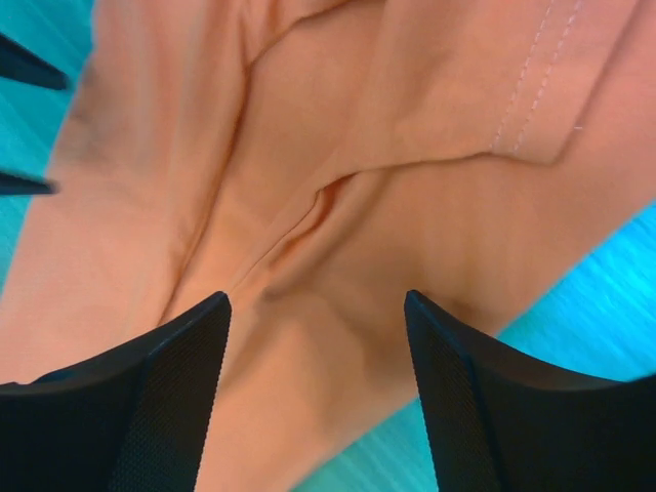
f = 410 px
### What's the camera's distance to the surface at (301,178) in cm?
about 16.8 centimetres

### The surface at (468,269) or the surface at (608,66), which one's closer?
the surface at (608,66)

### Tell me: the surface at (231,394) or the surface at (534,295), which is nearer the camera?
the surface at (534,295)

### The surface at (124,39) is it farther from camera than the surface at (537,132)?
yes

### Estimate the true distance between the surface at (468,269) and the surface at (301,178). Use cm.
about 7.5 centimetres

